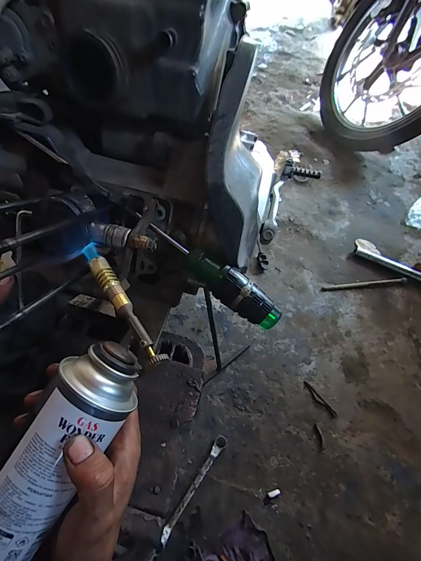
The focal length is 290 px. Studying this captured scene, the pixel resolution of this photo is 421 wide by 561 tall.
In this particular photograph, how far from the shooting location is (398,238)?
38.96 inches

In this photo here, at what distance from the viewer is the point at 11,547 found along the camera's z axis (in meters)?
0.170

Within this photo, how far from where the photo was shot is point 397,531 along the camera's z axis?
0.510 m

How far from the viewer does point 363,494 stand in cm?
54.2

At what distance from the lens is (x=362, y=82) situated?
47.30 inches

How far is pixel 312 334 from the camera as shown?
0.742 meters

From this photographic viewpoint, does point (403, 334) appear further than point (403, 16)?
No

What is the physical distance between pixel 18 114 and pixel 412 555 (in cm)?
86.8

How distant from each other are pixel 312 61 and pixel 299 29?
41.4cm

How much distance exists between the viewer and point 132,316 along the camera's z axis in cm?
21.6

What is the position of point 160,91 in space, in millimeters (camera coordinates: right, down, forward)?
(-48, -171, 279)

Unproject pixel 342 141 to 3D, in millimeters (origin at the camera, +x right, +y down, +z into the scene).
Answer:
(510, -535, 1255)

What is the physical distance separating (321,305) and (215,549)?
0.593m

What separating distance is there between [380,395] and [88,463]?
2.305 ft

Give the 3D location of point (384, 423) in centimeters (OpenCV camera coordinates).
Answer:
(37.4, 31.6, 63.5)

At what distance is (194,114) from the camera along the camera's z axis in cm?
28.7

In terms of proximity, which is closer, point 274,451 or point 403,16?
point 274,451

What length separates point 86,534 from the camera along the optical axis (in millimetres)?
156

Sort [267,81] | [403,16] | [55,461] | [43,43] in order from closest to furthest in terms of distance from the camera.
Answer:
[55,461] < [43,43] < [403,16] < [267,81]

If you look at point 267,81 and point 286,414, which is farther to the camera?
point 267,81

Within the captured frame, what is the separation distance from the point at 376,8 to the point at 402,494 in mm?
1437

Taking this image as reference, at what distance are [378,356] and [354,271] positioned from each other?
0.264 meters

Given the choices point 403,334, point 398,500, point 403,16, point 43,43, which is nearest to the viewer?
point 43,43
